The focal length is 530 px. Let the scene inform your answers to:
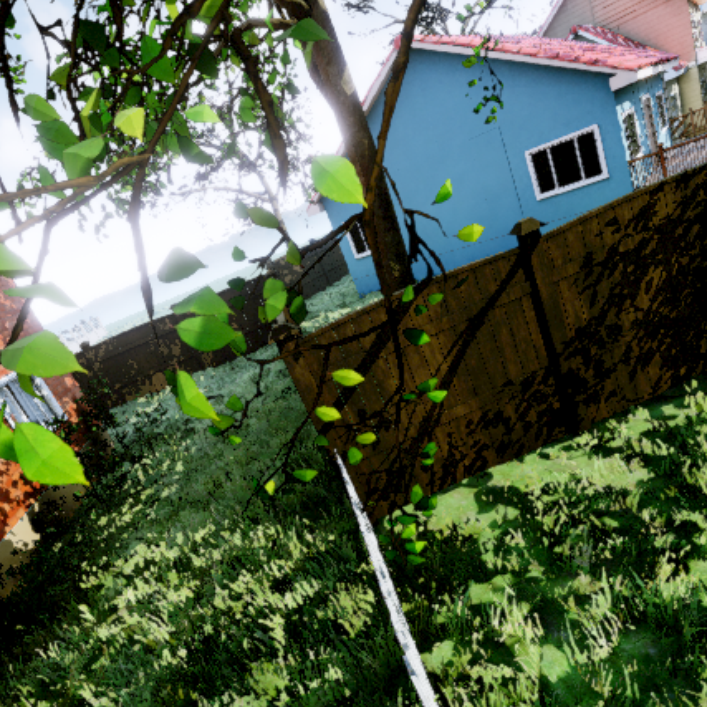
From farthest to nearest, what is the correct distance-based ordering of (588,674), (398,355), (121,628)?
(121,628) > (588,674) > (398,355)

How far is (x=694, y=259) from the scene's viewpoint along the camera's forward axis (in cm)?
605

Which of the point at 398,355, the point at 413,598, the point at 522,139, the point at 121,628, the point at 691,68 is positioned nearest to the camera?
the point at 398,355

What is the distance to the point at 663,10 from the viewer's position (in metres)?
26.5

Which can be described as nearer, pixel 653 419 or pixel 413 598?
pixel 413 598

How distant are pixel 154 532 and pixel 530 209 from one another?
44.5 feet

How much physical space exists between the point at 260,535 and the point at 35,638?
290 cm

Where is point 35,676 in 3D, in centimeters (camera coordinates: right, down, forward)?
(-349, 357, 571)

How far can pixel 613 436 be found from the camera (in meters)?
6.06

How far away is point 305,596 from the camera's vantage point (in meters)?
5.20

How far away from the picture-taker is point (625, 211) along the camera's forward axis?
581 centimetres

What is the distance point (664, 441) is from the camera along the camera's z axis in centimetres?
567

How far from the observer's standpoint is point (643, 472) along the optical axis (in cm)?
516

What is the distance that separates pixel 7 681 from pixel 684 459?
7.79 metres

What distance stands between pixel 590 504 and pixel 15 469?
939 cm

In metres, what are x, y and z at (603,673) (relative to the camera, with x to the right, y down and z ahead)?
(1.63, 2.09, 3.22)

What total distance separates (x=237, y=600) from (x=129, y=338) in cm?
1410

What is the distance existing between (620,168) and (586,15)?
756 inches

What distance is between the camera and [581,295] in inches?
234

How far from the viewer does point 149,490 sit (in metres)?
9.53

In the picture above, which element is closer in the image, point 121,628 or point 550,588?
point 550,588

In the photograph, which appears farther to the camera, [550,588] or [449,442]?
[449,442]

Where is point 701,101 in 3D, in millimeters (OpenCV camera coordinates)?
(17494, -12487, 26958)
